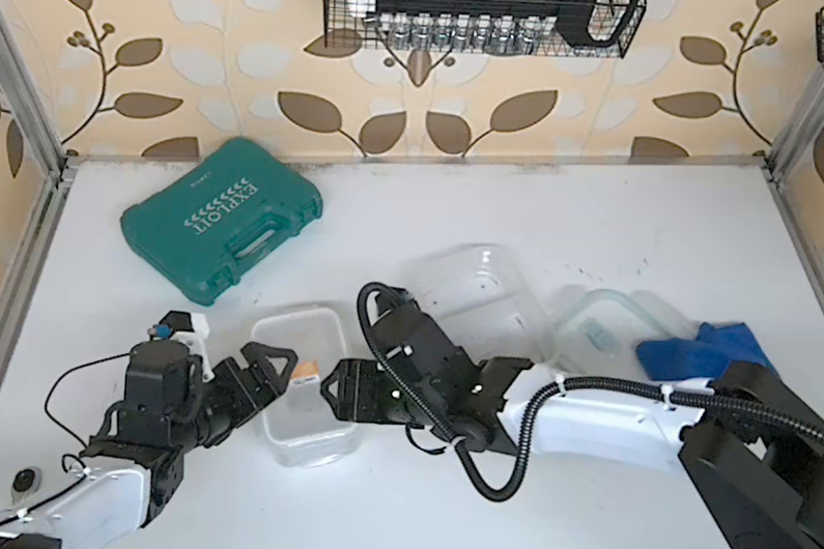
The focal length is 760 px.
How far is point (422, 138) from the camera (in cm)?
123.7
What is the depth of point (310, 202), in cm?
111.9
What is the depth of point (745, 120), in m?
1.21
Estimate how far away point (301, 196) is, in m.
1.12
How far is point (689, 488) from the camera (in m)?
0.50
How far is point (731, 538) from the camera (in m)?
0.51
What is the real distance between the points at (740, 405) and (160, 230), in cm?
79.2
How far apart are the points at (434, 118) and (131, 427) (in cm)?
69.5
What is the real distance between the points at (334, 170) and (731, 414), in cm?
79.5
